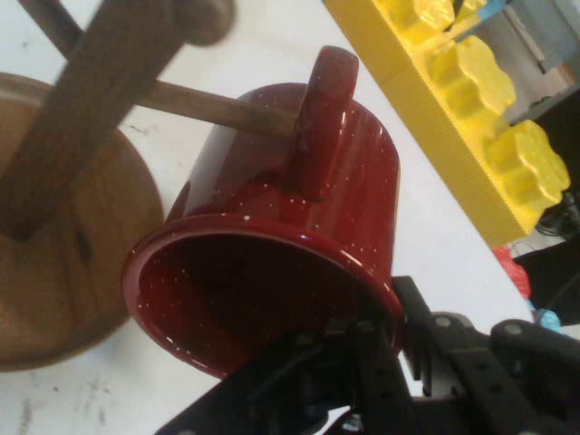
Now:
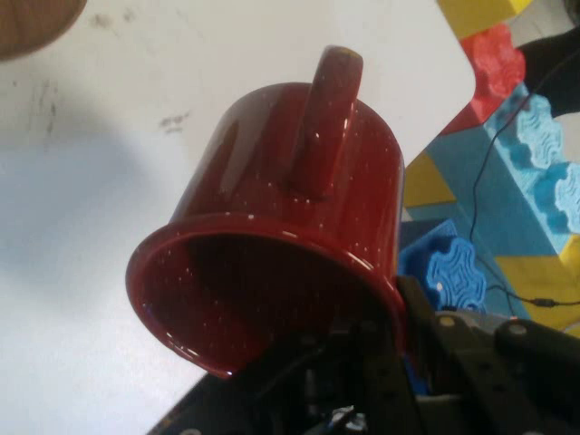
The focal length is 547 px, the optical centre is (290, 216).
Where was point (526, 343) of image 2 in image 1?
on the gripper
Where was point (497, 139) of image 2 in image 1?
hidden
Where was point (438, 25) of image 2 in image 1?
[488, 262]
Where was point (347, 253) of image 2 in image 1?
moved
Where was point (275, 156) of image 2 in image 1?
moved
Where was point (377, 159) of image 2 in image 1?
moved
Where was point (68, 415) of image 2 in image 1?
out of view
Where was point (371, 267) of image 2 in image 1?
moved
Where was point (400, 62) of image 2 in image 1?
[464, 304]
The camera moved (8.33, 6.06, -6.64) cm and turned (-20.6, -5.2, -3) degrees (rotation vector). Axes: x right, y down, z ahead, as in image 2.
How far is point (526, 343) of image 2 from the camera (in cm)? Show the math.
Match in image 1: it moves with the camera, so can't triangulate
Depth ≈ 12.8 cm
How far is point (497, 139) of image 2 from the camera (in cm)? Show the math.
Match in image 1: hidden, so can't triangulate
Depth ≈ 95.6 cm
